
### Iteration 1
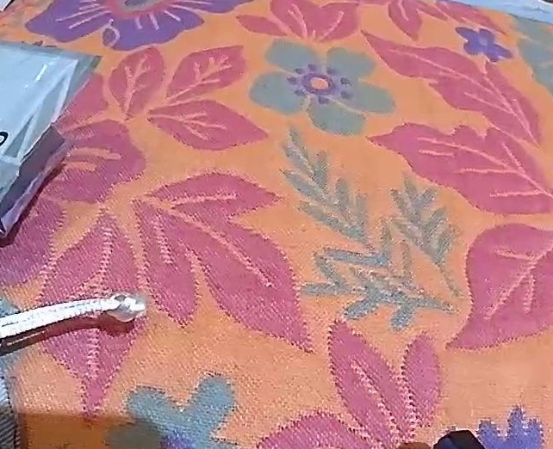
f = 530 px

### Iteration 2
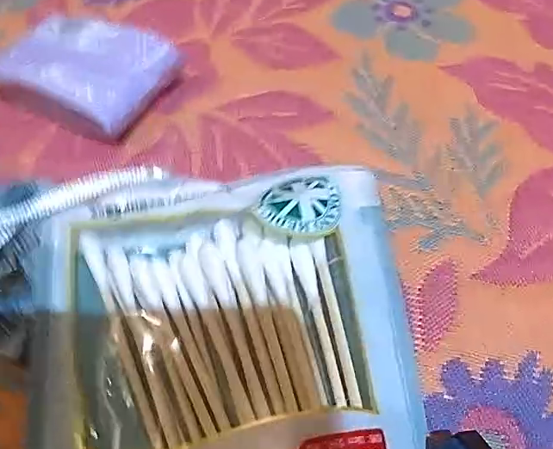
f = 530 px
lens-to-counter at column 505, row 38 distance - 18.8 cm
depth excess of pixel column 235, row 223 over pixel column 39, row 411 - 2.5 cm
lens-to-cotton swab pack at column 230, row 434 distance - 10.3 cm
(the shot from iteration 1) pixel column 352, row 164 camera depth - 18.0 cm
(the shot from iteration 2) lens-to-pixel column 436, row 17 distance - 19.8 cm
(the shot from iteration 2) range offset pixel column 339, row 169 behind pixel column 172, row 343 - 3.4 cm
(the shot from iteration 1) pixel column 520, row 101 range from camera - 22.0 cm
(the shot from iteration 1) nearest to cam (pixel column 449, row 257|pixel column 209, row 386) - Pixel column 209, row 386
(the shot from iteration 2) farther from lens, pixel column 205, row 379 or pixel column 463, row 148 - Pixel column 463, row 148
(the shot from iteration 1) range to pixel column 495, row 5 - 29.5 cm
